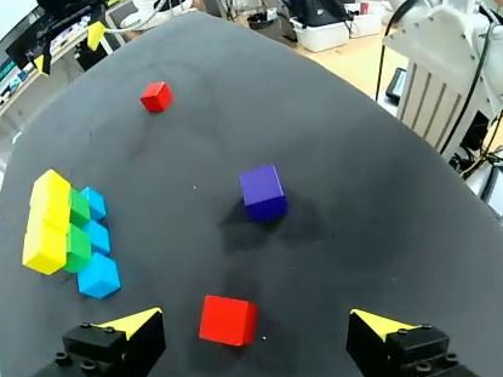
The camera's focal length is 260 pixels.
With x set to the purple cube located at 262,190's center column, would img[:, :x] contain the yellow cube located at 44,253's center?
A. yes B. no
A.

Would a gripper starting at the left edge of the image have more or less risk of hitting the yellow cube located at 44,253 than one at the right edge?
A. less B. more
B.

Suppose the green cube located at 79,241 leans over sideways onto the purple cube located at 262,190. Which side of the green cube located at 79,241 should be propped, right or left, camera's view?
A. right B. left
A.

If the red cube located at 227,318 were turned to face toward the green cube located at 79,241, which way would it face in the image, left or right?
A. right B. left
B.

